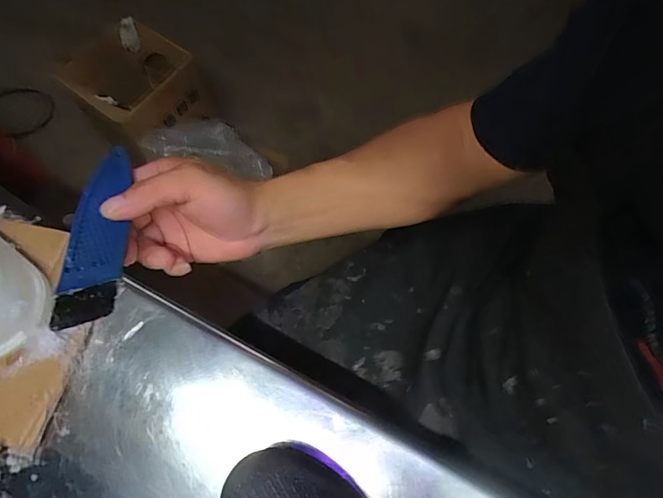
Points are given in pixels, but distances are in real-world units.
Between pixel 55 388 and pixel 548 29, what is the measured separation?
2.07 m

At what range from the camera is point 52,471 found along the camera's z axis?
1.162ft

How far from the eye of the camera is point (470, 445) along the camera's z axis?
1.359 ft

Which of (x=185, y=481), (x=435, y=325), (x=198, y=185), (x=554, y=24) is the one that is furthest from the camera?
(x=554, y=24)

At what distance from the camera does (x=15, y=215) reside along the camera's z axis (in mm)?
450

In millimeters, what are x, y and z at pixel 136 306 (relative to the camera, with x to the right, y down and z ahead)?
(-190, 55, 405)

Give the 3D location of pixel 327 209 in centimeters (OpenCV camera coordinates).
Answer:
(-0.4, -3.3, 34.6)

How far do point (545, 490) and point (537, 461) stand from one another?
3.3 cm

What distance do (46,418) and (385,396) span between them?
34.2 cm

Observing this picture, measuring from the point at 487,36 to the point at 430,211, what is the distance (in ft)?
5.27

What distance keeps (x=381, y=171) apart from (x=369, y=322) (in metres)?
0.23

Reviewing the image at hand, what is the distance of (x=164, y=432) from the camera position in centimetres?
36.5

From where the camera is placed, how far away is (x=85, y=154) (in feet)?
4.29

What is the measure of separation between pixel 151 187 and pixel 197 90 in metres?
0.91

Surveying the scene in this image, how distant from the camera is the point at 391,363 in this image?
0.51m

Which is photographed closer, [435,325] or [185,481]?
[185,481]

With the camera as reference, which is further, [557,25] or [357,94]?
[557,25]

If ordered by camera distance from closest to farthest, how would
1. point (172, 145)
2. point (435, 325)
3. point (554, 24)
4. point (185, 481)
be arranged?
1. point (185, 481)
2. point (435, 325)
3. point (172, 145)
4. point (554, 24)

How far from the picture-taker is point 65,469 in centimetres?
35.4

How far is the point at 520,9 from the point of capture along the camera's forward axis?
65.10 inches

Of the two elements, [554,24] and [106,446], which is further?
[554,24]

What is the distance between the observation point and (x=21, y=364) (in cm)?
38.2

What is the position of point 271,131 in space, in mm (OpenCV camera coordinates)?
(-198, -383, 1362)
